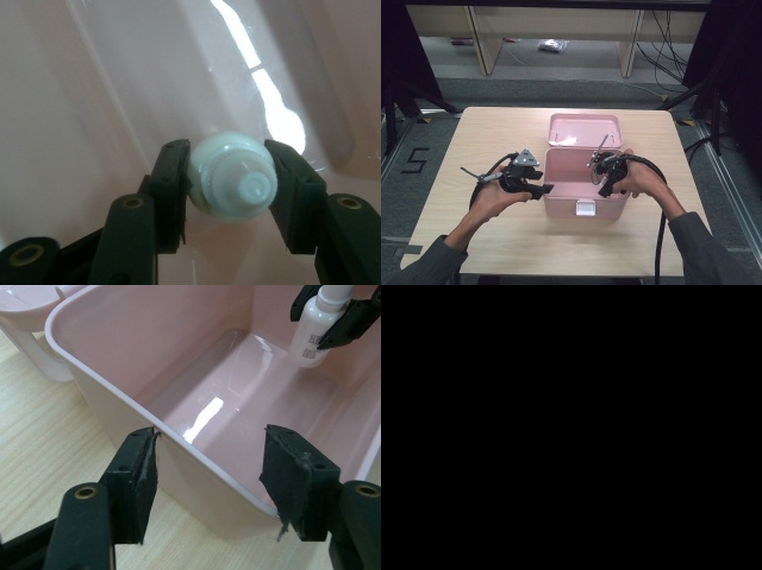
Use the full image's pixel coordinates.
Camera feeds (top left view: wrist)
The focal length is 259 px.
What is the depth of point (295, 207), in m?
0.074
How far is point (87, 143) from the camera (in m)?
0.181
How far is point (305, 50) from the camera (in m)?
0.176
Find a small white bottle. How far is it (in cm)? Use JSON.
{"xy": [234, 184], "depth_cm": 7.3}
